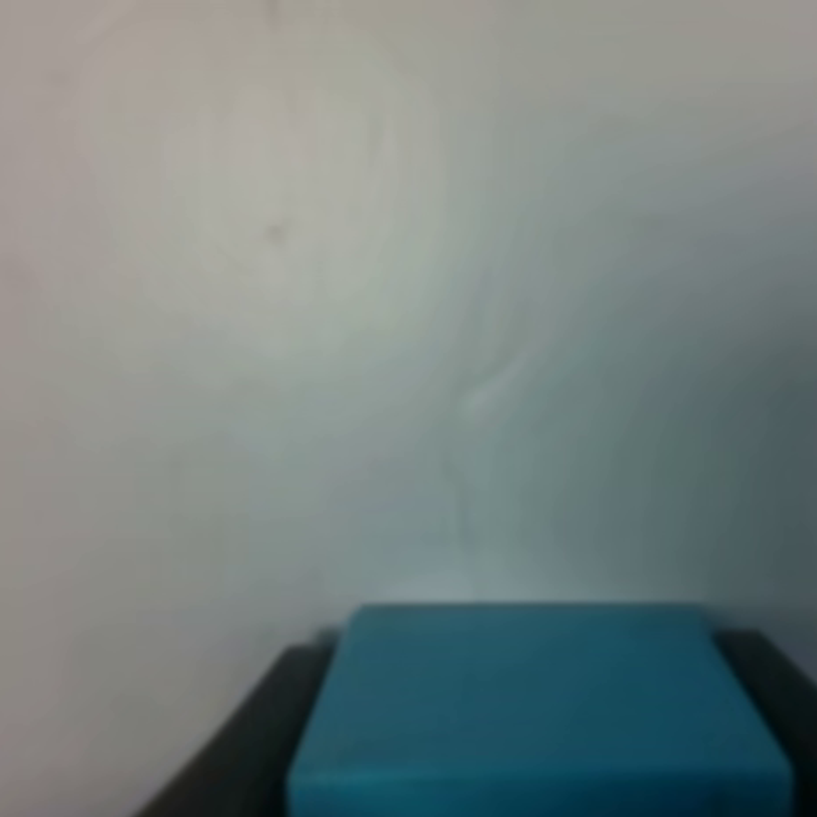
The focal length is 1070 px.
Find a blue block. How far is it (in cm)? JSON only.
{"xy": [472, 724], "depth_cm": 10.5}
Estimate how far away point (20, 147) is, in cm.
11.9
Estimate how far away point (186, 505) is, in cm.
12.5
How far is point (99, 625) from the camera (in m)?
0.127
